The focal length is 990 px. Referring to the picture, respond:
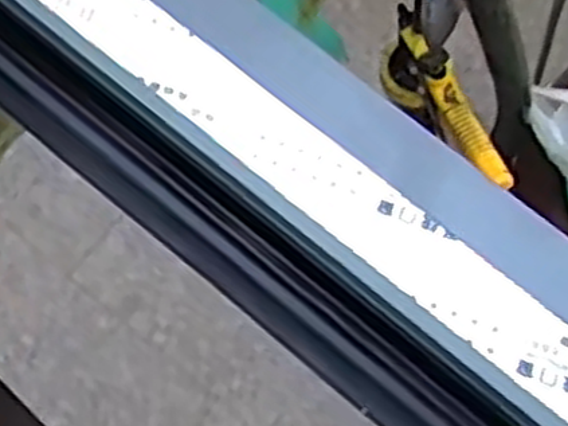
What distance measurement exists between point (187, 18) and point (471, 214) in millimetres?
113

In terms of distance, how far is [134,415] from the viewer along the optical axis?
1.44 m

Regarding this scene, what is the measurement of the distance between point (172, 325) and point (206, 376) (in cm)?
9.3

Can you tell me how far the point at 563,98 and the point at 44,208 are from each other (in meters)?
0.86

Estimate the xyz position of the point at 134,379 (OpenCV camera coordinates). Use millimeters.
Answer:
(-216, 242, 1457)

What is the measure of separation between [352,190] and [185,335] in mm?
1192

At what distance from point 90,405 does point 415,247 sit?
4.005 ft

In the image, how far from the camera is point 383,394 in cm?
35.7

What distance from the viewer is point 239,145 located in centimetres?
31.3

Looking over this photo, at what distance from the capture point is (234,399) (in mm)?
1432

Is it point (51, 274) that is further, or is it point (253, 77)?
point (51, 274)

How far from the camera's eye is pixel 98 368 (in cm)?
146.6

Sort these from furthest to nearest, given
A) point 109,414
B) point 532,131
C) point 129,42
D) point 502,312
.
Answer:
1. point 109,414
2. point 532,131
3. point 129,42
4. point 502,312

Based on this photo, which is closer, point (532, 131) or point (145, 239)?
point (532, 131)

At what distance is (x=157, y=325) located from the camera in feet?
4.85

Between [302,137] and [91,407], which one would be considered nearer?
[302,137]

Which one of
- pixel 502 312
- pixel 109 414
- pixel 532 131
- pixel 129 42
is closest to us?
pixel 502 312

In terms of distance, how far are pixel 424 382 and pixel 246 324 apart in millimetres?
1133

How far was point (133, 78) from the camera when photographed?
0.32 m

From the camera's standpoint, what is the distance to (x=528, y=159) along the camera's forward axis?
0.95 metres

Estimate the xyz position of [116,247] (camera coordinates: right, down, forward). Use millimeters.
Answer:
(-252, 52, 1510)

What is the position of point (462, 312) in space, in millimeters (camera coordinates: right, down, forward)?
(53, 30, 294)

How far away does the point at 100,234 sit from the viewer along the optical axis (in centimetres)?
150.8
